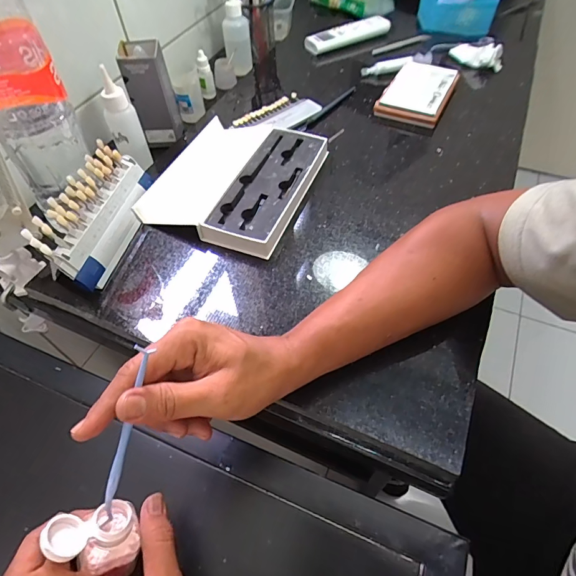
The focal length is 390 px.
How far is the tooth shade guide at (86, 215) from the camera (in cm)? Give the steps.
Edge pixels: (138, 164), (53, 269)
Real size ≈ 15.3 cm
Apparent size = √((138 - 53)² + (269 - 164)²) = 135 px
Distance = focal length · real size / apparent size = 390 · 15.3 / 135 = 44.2 cm
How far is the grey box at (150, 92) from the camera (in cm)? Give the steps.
Edge pixels: (134, 40), (165, 145)
Real size ≈ 16.3 cm
Apparent size = √((165 - 134)² + (145 - 40)²) = 109 px
Distance = focal length · real size / apparent size = 390 · 16.3 / 109 = 58.3 cm
